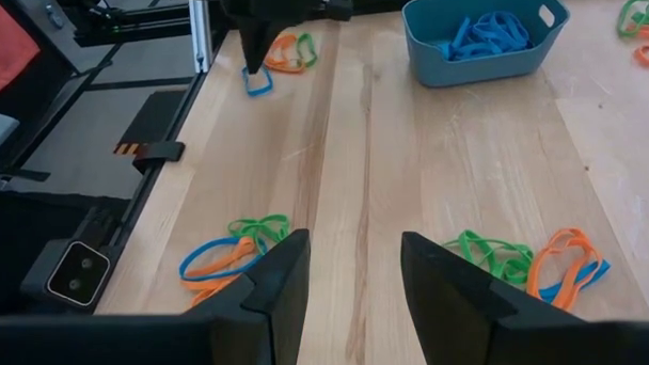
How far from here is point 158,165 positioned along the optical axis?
38.8cm

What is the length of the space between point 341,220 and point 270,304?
24.7 cm

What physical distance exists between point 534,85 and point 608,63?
0.086 meters

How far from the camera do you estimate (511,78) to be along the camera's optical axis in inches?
14.87

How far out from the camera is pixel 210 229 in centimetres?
32.3

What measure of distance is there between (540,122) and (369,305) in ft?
0.802

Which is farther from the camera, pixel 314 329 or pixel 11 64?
pixel 11 64

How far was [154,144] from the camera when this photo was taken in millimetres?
397

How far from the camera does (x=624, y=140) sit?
0.305 meters

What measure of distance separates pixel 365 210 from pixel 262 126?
16.7cm

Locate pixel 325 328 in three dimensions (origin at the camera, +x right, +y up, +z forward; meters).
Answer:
(0.000, -0.107, 0.253)

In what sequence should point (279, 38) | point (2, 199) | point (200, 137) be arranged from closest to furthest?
1. point (200, 137)
2. point (279, 38)
3. point (2, 199)

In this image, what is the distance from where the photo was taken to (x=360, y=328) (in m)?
0.249

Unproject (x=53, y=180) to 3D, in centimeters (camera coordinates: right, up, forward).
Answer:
(-127.0, 0.7, 160.8)

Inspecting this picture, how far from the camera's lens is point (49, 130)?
186.2 centimetres

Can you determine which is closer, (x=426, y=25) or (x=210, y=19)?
(x=426, y=25)

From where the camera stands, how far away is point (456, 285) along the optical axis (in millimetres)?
71

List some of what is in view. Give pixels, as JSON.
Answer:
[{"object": "blue rubber band", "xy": [257, 84]}]
